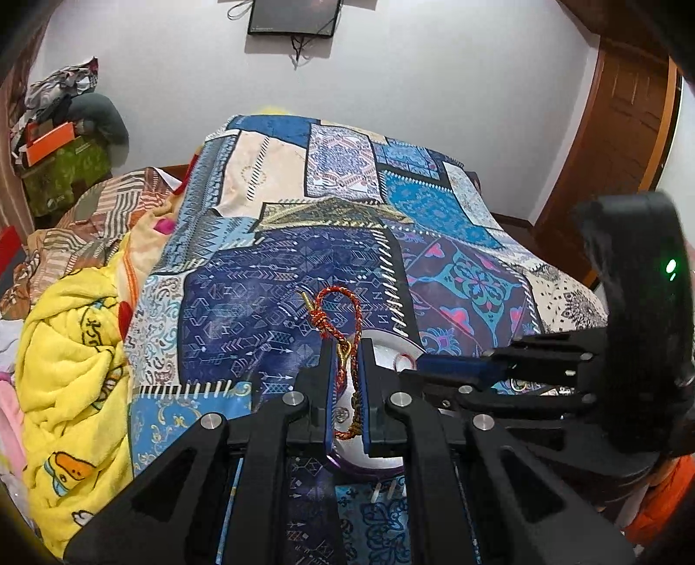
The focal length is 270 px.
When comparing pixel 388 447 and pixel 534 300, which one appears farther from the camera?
pixel 534 300

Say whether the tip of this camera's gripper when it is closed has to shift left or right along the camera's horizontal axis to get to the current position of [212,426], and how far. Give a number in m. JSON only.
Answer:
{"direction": "left", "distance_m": 0.041}

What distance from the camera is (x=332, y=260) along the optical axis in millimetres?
252

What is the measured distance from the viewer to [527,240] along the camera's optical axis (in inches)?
71.45

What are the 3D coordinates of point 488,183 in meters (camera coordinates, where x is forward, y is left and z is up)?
(1.628, -0.991, 0.689)

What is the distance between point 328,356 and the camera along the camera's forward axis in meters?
0.113

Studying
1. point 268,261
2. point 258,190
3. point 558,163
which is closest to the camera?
point 268,261

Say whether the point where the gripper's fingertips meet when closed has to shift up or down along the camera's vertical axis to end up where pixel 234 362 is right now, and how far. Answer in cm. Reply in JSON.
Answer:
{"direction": "down", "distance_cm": 2.6}

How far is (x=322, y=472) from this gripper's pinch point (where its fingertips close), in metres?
0.086

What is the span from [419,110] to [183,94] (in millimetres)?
1251

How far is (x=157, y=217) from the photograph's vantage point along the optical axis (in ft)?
1.359

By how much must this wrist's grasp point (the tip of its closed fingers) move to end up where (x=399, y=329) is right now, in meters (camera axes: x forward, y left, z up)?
(0.094, -0.044, -0.007)

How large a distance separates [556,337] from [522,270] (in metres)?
0.257

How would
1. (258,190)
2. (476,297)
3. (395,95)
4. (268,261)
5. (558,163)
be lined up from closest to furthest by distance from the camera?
(268,261) → (476,297) → (258,190) → (395,95) → (558,163)

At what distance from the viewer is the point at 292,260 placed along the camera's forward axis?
0.805ft

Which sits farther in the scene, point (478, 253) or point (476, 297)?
point (478, 253)

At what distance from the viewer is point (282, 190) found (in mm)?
479

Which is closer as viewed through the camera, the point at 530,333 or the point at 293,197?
the point at 530,333

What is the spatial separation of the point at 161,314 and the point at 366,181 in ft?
1.622

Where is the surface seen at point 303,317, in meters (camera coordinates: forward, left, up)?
(0.207, 0.035, -0.030)

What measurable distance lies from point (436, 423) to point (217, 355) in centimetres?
17.0

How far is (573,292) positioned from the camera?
0.303 meters

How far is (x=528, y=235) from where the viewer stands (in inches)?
73.85

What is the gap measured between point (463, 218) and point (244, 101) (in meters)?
1.165

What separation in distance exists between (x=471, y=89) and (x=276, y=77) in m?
1.069

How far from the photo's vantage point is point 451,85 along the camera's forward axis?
3.653 ft

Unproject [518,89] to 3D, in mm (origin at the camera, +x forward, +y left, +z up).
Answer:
(1109, -1080, 1210)
